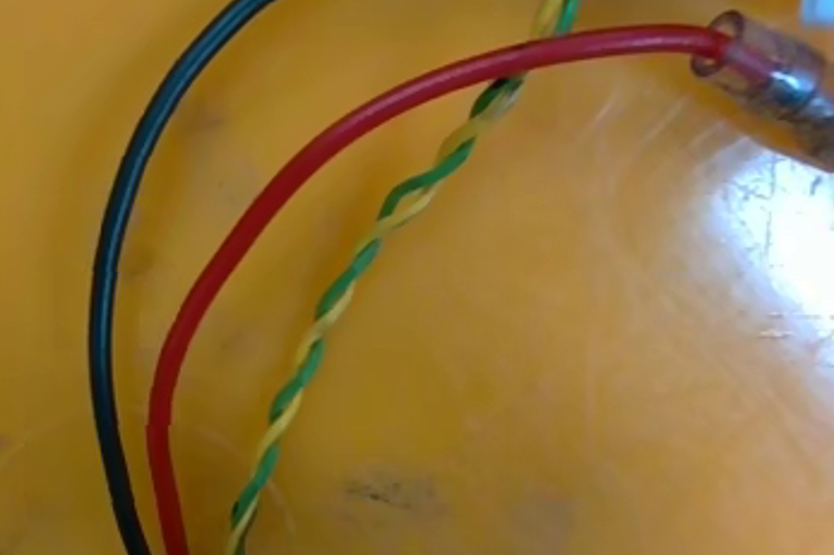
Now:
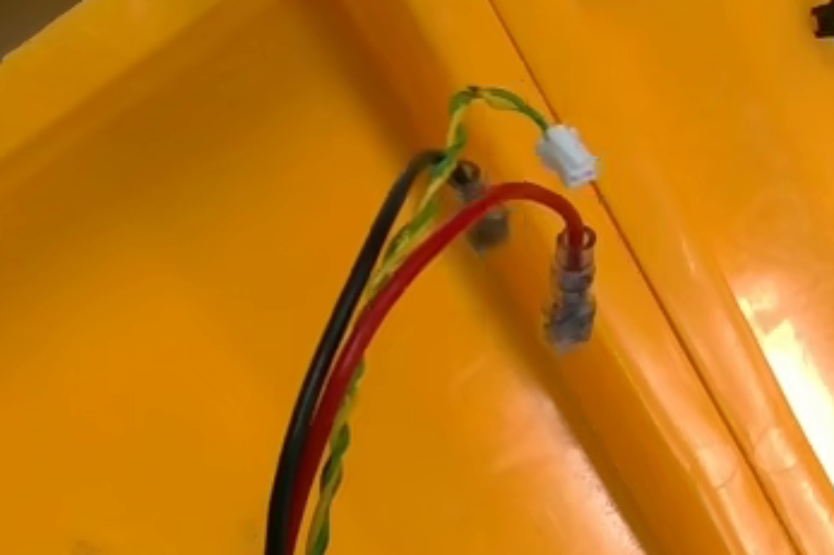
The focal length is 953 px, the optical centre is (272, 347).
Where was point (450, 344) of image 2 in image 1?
out of view
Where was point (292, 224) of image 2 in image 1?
out of view
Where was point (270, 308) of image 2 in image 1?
out of view
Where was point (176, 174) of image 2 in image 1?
out of view
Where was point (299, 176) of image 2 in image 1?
out of view
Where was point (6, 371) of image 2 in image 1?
out of view
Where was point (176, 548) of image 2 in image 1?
out of view
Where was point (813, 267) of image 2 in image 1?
out of view
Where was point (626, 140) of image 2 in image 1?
out of view
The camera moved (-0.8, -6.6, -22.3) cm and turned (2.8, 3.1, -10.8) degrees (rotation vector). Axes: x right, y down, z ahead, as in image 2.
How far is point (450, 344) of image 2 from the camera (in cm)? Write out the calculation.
Same point in image 1: out of view, so can't triangulate
Estimated depth ≈ 28.7 cm
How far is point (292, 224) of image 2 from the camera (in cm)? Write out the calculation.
Same point in image 1: out of view, so can't triangulate
Estimated depth ≈ 27.6 cm
